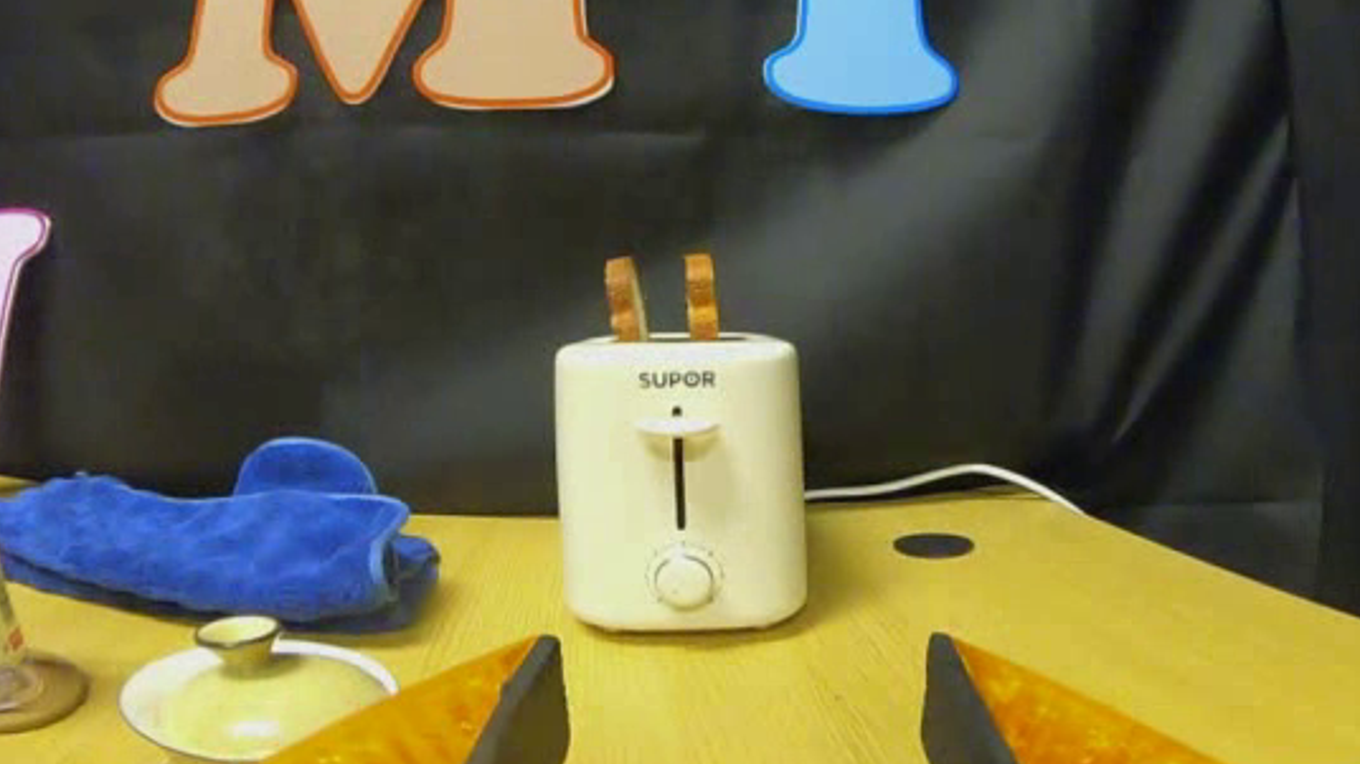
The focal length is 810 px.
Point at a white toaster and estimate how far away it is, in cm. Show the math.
Location: (671, 402)
Endpoints: (560, 488), (803, 476)
Size in the image = sqrt((803 - 560)^2 + (488 - 476)^2) = 243 px
Actual size ≈ 12.4 cm
Depth = focal length * actual size / size in the image = 810 * 12.4 / 243 = 41.3 cm
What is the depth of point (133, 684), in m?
0.171
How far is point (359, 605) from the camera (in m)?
0.347
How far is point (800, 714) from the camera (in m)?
0.305
